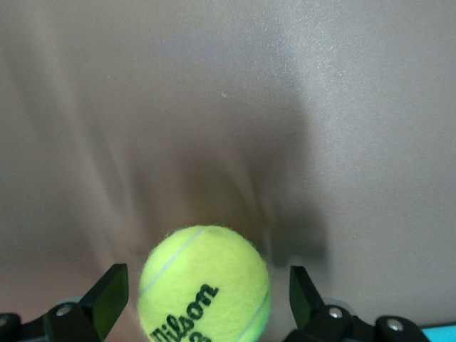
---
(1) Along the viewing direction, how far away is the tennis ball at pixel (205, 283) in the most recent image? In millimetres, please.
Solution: around 124 mm
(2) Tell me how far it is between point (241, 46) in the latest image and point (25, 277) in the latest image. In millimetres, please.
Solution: around 212 mm
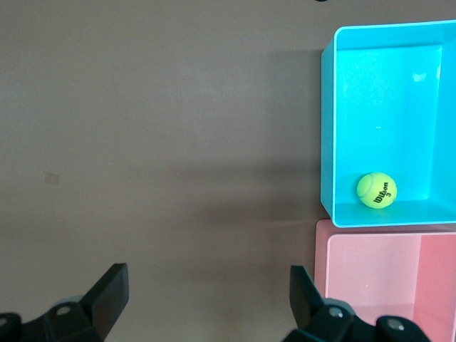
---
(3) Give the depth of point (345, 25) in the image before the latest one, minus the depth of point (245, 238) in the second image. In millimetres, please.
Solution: -447 mm
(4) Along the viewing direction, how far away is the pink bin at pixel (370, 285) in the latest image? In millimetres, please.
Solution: around 589 mm
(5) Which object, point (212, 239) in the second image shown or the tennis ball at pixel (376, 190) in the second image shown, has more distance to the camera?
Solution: point (212, 239) in the second image shown
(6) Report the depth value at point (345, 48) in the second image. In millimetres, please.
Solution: around 500 mm
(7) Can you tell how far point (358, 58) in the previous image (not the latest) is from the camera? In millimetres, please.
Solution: around 137 mm
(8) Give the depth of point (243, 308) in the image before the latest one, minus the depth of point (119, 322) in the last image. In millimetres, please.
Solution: -500 mm
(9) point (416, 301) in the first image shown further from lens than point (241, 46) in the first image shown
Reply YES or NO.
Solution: YES
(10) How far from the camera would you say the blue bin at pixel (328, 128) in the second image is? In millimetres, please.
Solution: around 476 mm
